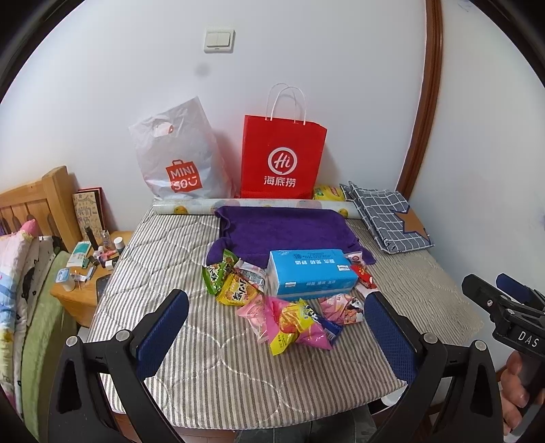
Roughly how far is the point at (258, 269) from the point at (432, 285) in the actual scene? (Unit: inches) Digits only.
18.5
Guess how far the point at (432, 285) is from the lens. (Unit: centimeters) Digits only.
44.6
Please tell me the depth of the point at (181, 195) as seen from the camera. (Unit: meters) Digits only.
0.552
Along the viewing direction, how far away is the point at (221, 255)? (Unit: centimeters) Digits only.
40.3
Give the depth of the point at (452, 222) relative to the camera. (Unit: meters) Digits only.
0.560
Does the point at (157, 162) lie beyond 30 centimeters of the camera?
Yes
